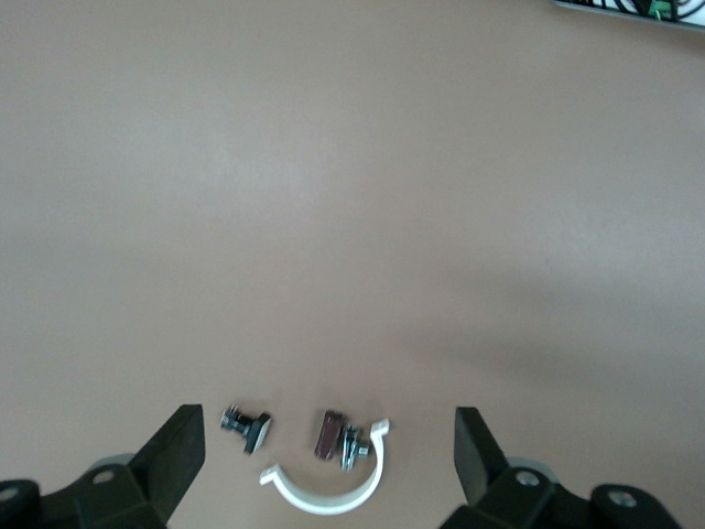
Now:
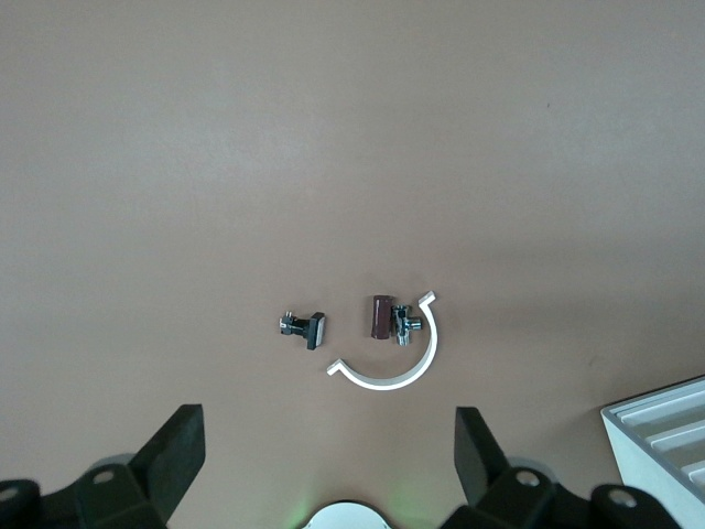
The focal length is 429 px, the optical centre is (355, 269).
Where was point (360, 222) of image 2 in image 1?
[329, 332]
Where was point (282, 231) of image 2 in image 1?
[247, 322]
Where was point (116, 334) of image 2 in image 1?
[49, 384]
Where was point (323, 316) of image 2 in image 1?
[269, 419]
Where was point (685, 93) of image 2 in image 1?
[687, 282]
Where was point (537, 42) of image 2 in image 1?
[548, 196]
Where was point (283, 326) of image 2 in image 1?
[225, 420]
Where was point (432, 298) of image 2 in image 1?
[385, 429]
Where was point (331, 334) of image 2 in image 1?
[273, 438]
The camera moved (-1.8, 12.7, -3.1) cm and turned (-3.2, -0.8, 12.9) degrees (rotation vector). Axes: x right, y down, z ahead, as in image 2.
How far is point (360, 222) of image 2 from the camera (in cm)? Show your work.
Match in image 1: (329, 332)
Lens distortion: small
With the camera's turn undone = (329, 332) rotated by (3.2, 0.8, -12.9) degrees = (347, 311)
Shift in y = 311 - 222 = 89 px
Pixels from centre = 311 - 269 = 42 px
Depth = (focal length * move down - pixels from centre * move ahead) / shift = (429 * 12.7 - 42 * (-3.1)) / 89 = (5448.3 - (-130.2)) / 89 = 5578.5 / 89 = 62.7 cm
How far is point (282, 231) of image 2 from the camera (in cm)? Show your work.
Match in image 1: (247, 322)
Lens distortion: small
With the camera's turn undone = (247, 322) rotated by (3.2, 0.8, -12.9) degrees = (266, 320)
Shift in y = 320 - 231 = 89 px
Pixels from centre = 320 - 269 = 51 px
Depth = (focal length * move down - pixels from centre * move ahead) / shift = (429 * 12.7 - 51 * (-3.1)) / 89 = (5448.3 - (-158.1)) / 89 = 5606.4 / 89 = 63.0 cm
